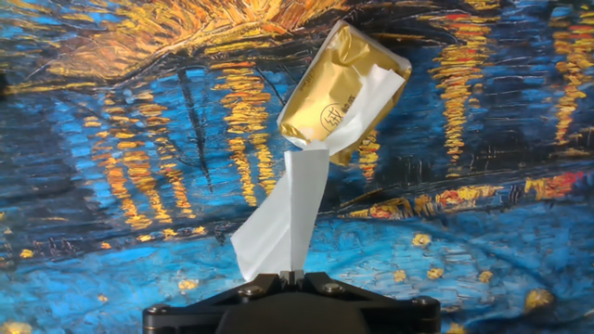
### Estimate depth: point x=118, y=292.
a: 17 inches
b: 24 inches
b

### Need to know the nearer one: point x=144, y=256 or point x=266, y=88.
a: point x=144, y=256
b: point x=266, y=88
b

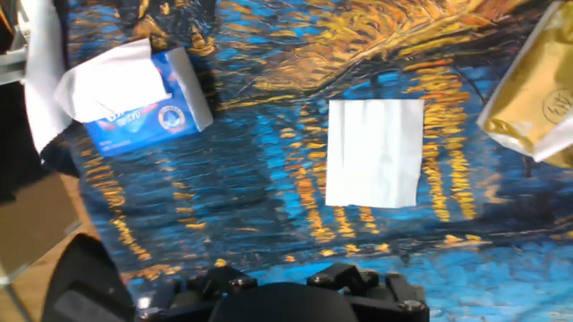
### Estimate depth: point x=127, y=187.
a: 22 inches
b: 10 inches
a

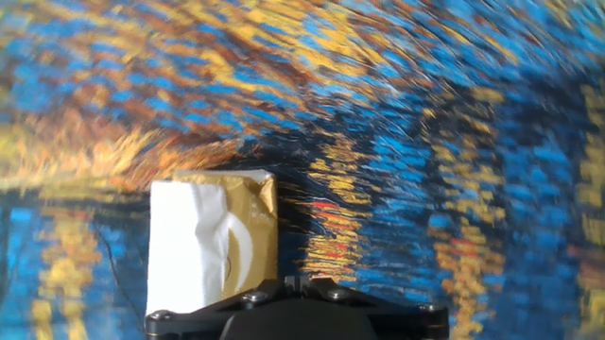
### Estimate depth: point x=355, y=286.
a: 17 inches
b: 3 inches
c: 9 inches
d: 5 inches
a

